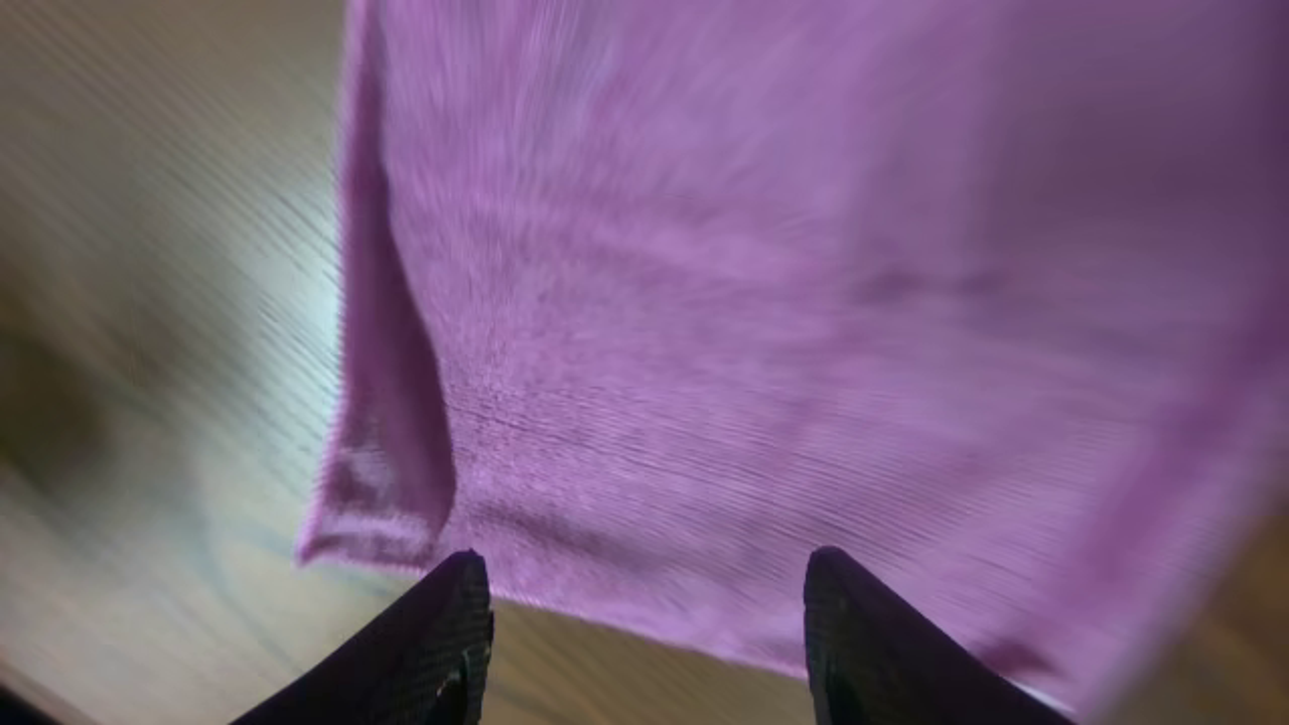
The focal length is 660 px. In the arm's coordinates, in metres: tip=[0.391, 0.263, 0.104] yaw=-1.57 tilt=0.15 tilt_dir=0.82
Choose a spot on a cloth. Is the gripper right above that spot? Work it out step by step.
Cloth: pixel (816, 278)
Going straight down, the gripper lands at: (680, 354)
Error right in the image ≈ 0.039 m
Error up in the image ≈ 0.025 m
Image right, in the arm's axes = (cos(yaw), sin(yaw)) = (cos(-1.57), sin(-1.57)) = (0.001, -1.000)
Image up, in the arm's axes = (-sin(yaw), cos(yaw)) = (1.000, 0.001)
Move = error right * image right + error up * image up = 0.039 * (0.001, -1.000) + 0.025 * (1.000, 0.001) = (0.025, -0.039) m
Goal = tip + move = (0.391, 0.263) + (0.025, -0.039) = (0.416, 0.224) m
Distance to move = sqrt(0.025^2 + (-0.039)^2) = 0.046 m
Lined up (within 0.02 m)? 0.046 >= 0.02, so no
